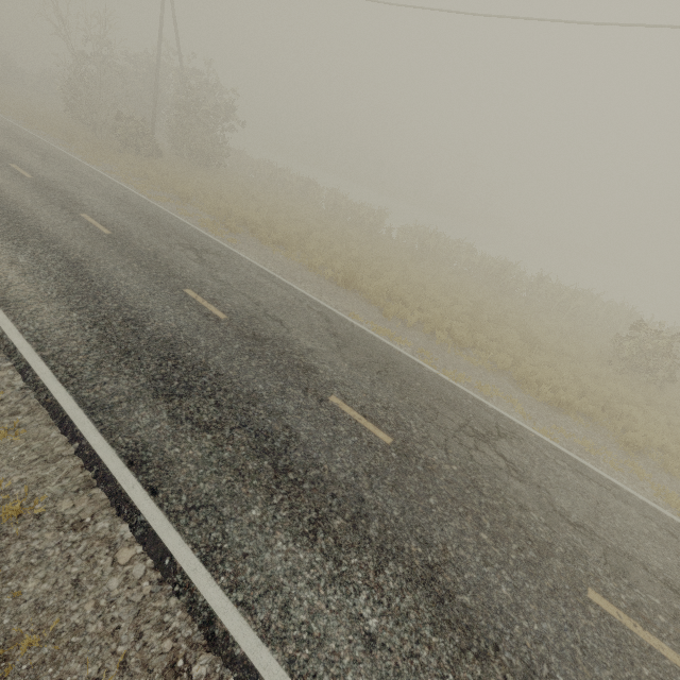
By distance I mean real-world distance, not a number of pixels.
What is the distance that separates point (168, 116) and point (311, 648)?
3140 centimetres

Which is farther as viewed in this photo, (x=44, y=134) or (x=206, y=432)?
(x=44, y=134)

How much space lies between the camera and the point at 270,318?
358 inches

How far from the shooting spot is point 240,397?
6.29m

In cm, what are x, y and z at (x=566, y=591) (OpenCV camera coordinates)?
(323, 358, 485)

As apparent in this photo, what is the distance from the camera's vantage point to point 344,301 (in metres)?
12.3

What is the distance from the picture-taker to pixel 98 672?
315cm

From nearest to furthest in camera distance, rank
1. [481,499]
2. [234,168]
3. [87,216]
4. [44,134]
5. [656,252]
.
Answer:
1. [481,499]
2. [87,216]
3. [44,134]
4. [234,168]
5. [656,252]

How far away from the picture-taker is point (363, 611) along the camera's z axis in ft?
13.1

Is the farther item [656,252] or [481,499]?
[656,252]

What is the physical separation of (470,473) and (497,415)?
8.66 feet

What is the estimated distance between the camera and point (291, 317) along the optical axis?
31.3ft

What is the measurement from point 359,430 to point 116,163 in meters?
22.7

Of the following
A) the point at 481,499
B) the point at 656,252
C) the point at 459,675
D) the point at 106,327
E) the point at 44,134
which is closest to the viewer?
the point at 459,675

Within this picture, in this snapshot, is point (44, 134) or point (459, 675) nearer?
point (459, 675)

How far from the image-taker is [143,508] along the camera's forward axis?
14.1ft

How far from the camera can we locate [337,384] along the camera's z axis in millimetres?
7457

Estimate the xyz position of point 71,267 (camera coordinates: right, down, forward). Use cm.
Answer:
(-669, -181, 848)

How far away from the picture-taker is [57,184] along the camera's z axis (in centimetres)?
1325

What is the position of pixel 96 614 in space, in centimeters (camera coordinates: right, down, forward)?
(-249, 281, 347)

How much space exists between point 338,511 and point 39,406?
4835 millimetres
